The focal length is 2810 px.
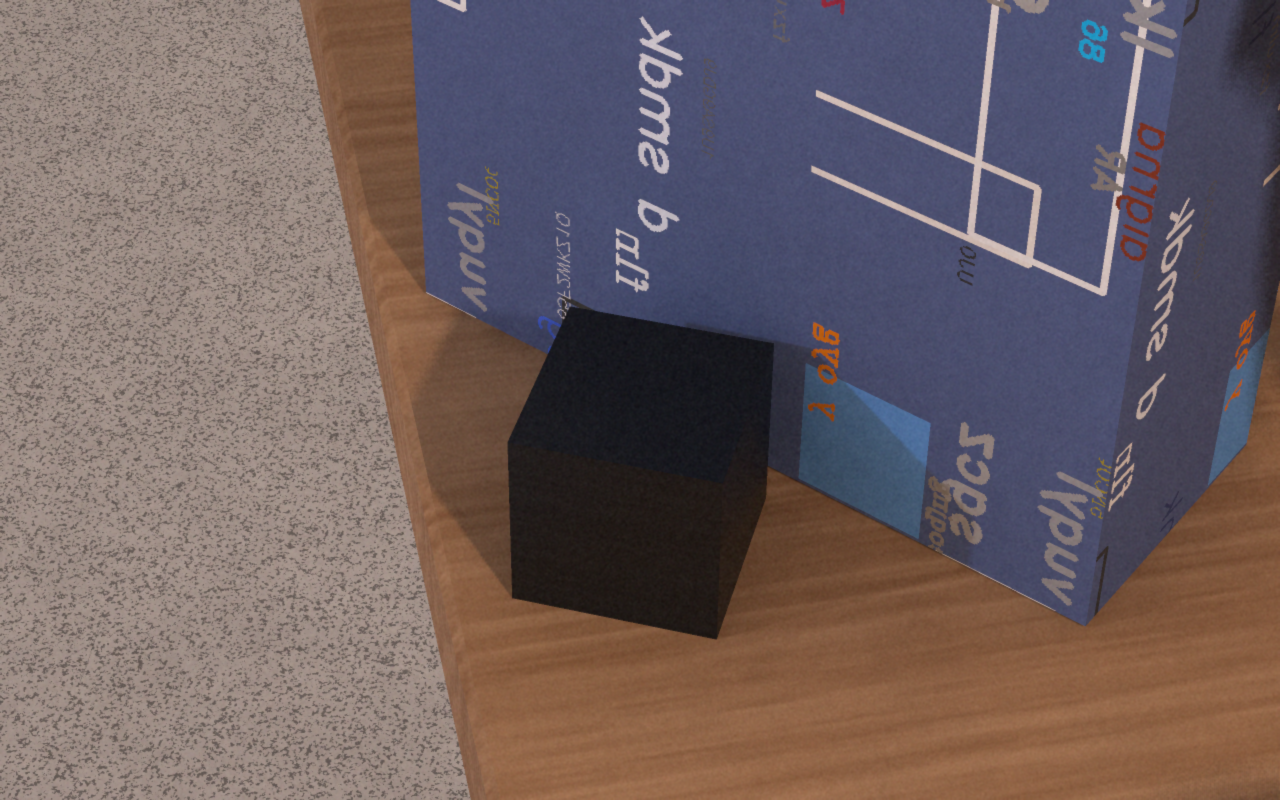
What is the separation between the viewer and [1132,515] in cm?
50.9

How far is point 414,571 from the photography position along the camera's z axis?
5.875ft

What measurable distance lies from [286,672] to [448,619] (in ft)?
4.025

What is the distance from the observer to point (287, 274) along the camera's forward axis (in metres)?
2.015

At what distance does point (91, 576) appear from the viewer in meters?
1.785

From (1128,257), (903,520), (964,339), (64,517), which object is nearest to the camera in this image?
(1128,257)

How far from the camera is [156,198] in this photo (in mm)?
2080

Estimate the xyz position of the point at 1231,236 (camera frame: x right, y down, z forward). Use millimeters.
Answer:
(103, -28, 489)

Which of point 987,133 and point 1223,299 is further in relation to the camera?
point 1223,299

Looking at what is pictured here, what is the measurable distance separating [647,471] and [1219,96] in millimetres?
116

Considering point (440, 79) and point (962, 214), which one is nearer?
point (962, 214)

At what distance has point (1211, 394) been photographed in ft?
1.701

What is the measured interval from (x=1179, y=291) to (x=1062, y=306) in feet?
0.069

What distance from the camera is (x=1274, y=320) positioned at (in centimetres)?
58.1

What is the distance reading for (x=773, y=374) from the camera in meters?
0.530

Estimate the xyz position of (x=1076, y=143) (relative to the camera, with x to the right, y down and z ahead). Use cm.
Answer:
(7.0, -4.1, 45.3)

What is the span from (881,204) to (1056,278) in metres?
0.035
